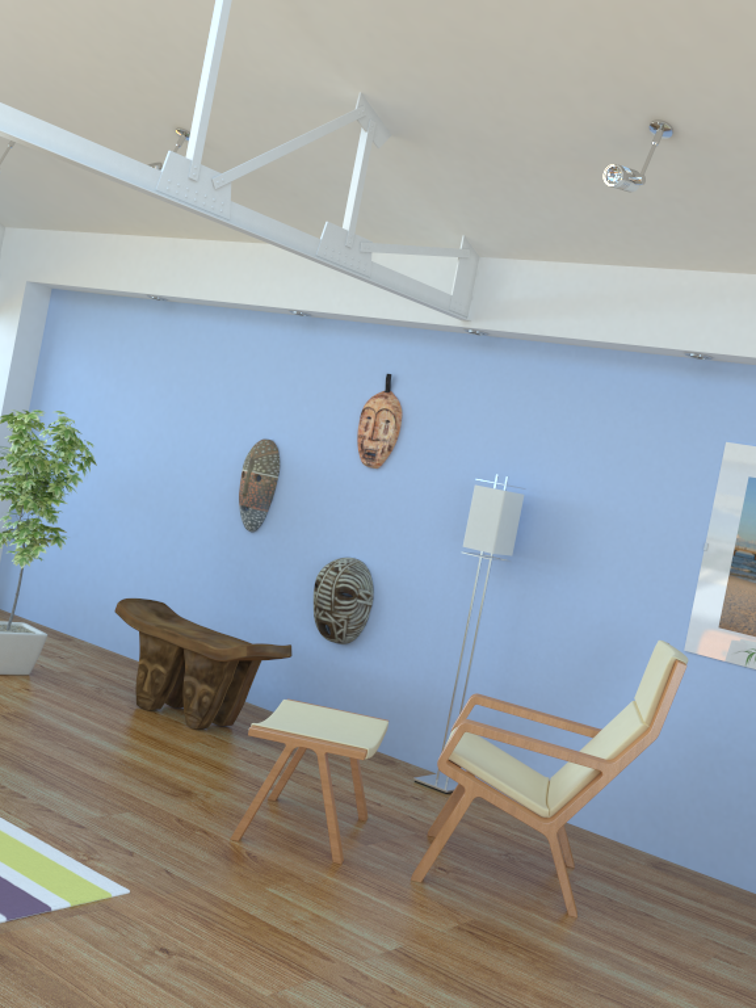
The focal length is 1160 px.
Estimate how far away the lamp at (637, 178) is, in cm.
424.6
